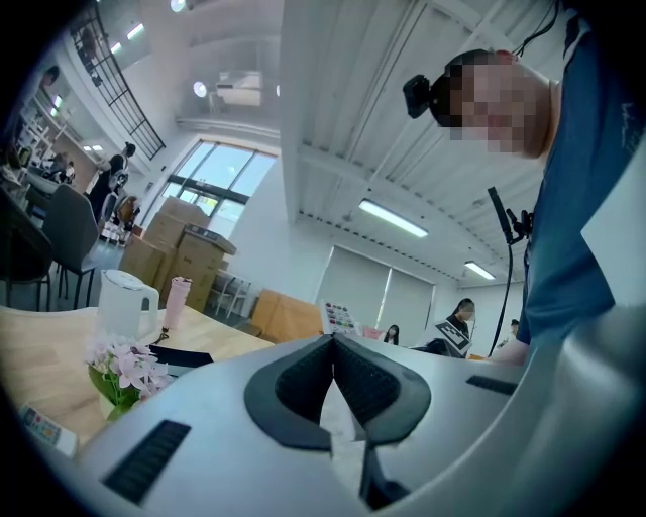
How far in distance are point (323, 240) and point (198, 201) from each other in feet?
12.269

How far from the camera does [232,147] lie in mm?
3815

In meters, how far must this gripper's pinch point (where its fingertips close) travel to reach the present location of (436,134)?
2.021

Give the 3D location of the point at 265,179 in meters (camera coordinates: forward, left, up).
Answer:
(3.635, 1.645, 2.107)

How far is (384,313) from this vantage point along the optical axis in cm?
400.5

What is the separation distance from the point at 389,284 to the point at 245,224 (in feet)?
13.434

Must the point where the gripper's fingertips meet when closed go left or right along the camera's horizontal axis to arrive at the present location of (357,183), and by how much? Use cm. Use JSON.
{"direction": "right", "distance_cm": 42.2}

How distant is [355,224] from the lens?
3.505 m

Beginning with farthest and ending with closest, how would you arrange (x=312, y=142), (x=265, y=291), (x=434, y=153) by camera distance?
(x=265, y=291), (x=312, y=142), (x=434, y=153)

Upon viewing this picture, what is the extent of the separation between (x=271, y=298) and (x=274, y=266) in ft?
2.485

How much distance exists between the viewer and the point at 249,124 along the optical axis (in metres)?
3.328

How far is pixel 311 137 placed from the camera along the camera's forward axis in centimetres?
170.4

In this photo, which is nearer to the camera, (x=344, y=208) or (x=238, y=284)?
(x=238, y=284)

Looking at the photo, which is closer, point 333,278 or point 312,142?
point 312,142

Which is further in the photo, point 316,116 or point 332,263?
point 332,263

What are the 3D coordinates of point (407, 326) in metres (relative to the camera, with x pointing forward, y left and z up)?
(4.074, -2.391, -2.066)

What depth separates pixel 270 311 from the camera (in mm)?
2915

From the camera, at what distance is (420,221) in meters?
2.542

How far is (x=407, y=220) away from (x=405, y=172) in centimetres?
74.9

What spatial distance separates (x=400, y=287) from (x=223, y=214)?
209.66 inches

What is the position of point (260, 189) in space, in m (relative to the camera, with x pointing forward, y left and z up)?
(3.564, 1.728, 1.785)

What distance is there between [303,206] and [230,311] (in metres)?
2.696

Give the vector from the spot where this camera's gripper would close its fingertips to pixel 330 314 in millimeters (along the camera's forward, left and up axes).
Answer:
(108, 4, -30)

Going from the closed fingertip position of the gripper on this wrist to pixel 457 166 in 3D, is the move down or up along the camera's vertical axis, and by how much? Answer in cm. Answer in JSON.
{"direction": "up", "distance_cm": 115.6}

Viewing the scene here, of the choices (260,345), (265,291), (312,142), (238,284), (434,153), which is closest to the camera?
(260,345)

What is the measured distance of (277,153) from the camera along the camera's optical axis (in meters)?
3.890

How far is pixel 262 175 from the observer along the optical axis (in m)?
3.877
